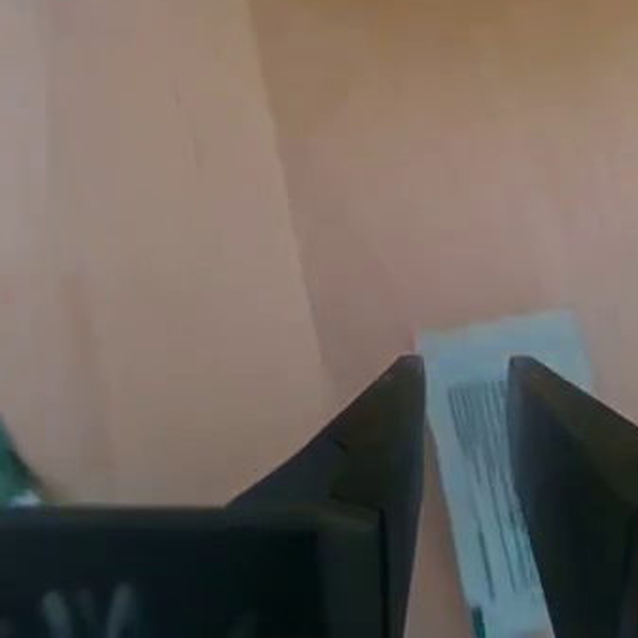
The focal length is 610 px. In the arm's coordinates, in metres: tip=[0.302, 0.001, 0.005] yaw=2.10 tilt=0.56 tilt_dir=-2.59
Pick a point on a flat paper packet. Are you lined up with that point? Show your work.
Flat paper packet: at (489, 453)
Spot straight below the gripper: (461, 401)
Gap right in the image ~ 0.006 m
Gap up in the image ~ -0.010 m
Image right, in the arm's axes = (cos(yaw), sin(yaw)) = (cos(2.10), sin(2.10)) = (-0.505, 0.863)
Image up, in the arm's axes = (-sin(yaw), cos(yaw)) = (-0.863, -0.505)
Move = gap right * image right + gap up * image up = 0.006 * (-0.505, 0.863) + (-0.010) * (-0.863, -0.505) = (0.006, 0.010) m
New position = tip + move = (0.302, 0.001) + (0.006, 0.010) = (0.308, 0.011) m
Length of the move = sqrt(0.006**2 + 0.010**2) = 0.012 m
Lined up (within 0.02 m)? 0.012 < 0.02, so yes
